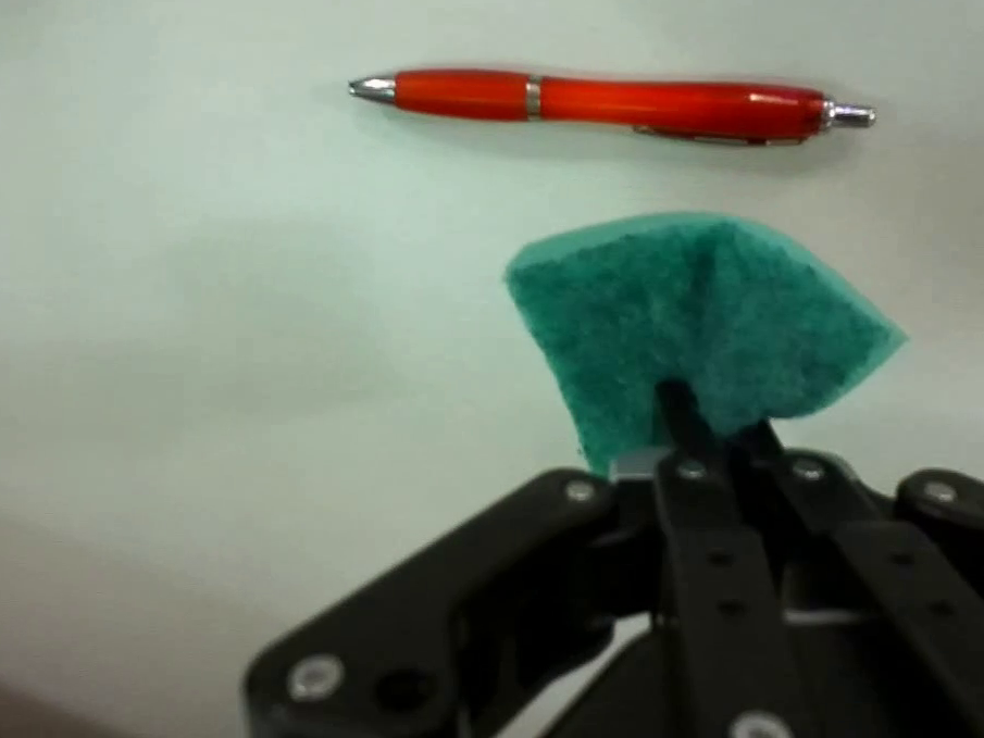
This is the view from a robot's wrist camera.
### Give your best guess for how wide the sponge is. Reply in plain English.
In reality, the sponge is 0.059 meters wide.

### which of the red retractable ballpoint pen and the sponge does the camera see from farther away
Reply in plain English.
Out of the red retractable ballpoint pen and the sponge, the one further from the camera is the red retractable ballpoint pen.

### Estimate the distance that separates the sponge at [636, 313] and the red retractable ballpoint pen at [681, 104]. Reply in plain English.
The red retractable ballpoint pen lies at a distance from the sponge of about 0.073 meters.

